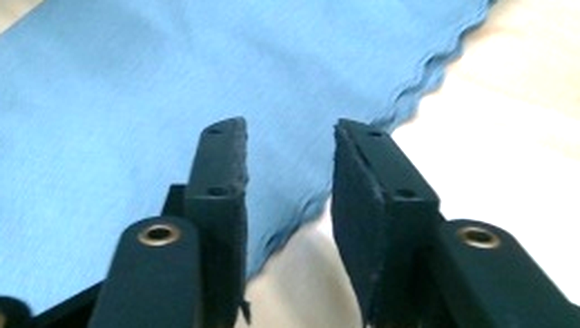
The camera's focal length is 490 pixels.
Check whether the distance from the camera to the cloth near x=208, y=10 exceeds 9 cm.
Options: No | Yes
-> Yes
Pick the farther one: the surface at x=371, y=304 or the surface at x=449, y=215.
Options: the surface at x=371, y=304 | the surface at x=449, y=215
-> the surface at x=449, y=215
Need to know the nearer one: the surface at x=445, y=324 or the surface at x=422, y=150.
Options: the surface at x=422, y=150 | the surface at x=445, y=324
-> the surface at x=445, y=324
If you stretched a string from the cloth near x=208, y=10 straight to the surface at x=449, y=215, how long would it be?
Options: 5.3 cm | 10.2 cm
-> 10.2 cm
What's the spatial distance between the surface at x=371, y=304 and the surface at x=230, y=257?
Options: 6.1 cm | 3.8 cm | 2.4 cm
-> 2.4 cm
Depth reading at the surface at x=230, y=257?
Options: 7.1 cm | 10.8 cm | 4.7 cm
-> 7.1 cm
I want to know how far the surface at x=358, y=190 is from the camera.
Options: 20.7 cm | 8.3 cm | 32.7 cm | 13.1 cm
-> 8.3 cm
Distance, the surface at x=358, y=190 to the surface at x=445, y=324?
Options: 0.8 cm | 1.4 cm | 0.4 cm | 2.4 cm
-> 2.4 cm
